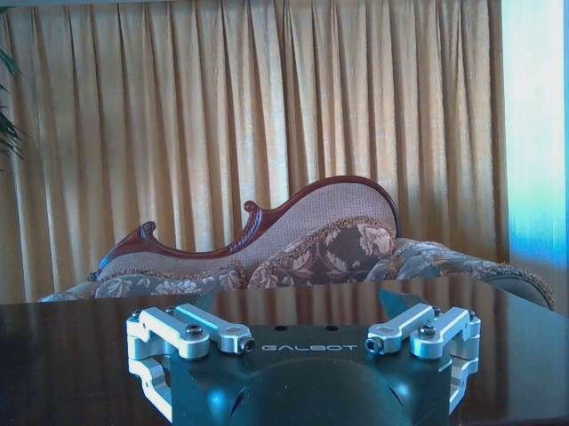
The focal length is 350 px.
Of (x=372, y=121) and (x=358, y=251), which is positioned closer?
(x=358, y=251)

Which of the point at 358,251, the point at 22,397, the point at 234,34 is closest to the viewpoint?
the point at 22,397

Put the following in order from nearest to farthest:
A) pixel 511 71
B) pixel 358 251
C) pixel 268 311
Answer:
pixel 268 311
pixel 358 251
pixel 511 71

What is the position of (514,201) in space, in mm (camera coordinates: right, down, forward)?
(1369, -80, 2021)

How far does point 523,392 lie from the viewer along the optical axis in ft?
1.095

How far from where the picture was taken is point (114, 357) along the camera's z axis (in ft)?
1.481

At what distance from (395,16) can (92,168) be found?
2.363m

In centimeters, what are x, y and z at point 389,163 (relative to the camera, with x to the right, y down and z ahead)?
(77.7, -36.9, 247.1)

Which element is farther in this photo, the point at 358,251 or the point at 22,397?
the point at 358,251

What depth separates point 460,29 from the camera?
8.033ft

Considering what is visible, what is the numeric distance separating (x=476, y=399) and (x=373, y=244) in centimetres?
131.9

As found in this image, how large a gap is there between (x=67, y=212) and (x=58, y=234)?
165 mm

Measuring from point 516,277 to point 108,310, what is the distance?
1.113 m

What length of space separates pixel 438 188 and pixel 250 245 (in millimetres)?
1469

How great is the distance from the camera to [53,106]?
2.362m

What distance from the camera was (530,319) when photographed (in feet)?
1.635

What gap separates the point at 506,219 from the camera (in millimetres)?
2450

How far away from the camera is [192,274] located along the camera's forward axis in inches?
68.83

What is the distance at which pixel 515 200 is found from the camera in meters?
2.016

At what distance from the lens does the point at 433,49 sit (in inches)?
96.09

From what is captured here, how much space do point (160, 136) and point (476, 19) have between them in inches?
93.35

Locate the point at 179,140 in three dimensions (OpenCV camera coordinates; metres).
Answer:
(-0.699, -0.518, 2.398)

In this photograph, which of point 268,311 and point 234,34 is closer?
point 268,311
